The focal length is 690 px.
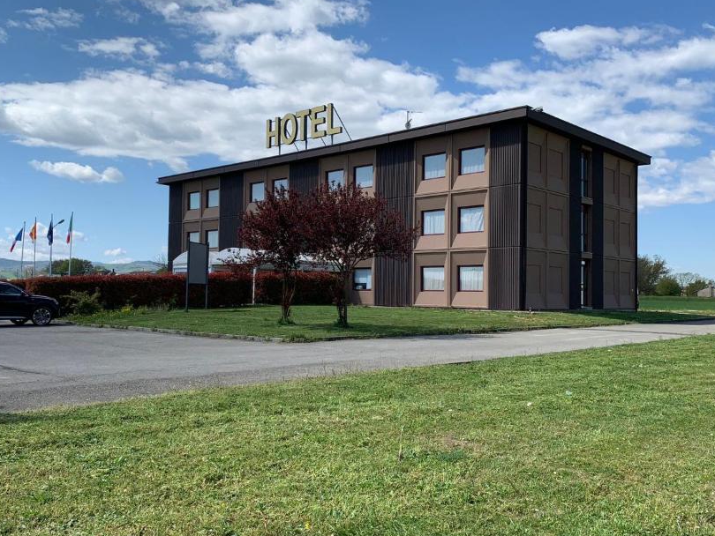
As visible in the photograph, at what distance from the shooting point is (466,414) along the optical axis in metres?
6.56

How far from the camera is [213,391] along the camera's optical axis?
802 centimetres

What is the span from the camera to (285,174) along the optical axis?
4649 cm

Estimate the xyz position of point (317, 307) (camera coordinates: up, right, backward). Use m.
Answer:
(-2.05, -2.10, -35.92)

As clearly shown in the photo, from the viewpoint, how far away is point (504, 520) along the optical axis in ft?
12.3

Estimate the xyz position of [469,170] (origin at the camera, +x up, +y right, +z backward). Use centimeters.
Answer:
(520, 594, -3686)

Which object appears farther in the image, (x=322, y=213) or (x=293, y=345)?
(x=322, y=213)

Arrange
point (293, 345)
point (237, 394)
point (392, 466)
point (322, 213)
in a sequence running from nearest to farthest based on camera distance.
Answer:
1. point (392, 466)
2. point (237, 394)
3. point (293, 345)
4. point (322, 213)

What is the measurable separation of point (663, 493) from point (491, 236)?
104 ft

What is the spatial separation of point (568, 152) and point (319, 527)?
37749 mm

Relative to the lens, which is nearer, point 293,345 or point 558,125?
point 293,345

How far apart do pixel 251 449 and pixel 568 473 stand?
230 centimetres

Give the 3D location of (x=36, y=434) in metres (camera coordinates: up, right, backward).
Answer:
(-1.40, -2.71, -5.75)

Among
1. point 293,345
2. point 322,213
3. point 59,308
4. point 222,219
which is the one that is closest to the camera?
point 293,345

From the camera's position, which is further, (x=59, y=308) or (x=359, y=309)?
(x=359, y=309)

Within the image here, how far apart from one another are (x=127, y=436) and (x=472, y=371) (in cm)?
556

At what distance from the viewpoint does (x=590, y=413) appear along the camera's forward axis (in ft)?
22.1

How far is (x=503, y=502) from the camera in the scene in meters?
4.03

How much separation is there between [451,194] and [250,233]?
56.2 ft

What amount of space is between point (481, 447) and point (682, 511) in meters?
1.63

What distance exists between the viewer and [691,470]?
15.6ft

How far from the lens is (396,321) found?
25.3m

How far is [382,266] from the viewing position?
133ft
